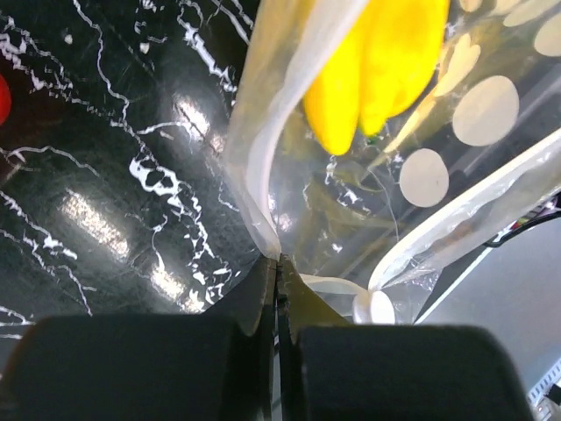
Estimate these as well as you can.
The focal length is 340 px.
Under 21 cm from the camera, the spot at (x=121, y=304)? Yes or no?
No
What's the z-distance of the spot at (x=102, y=289) from the camera, in cm? Just the number.
28.6
What's the z-distance of the spot at (x=172, y=46) from the camera, in cm? Just the number.
25.8
The spot at (x=20, y=210) and the spot at (x=231, y=271): distance, in cm? Just the number.
17.4
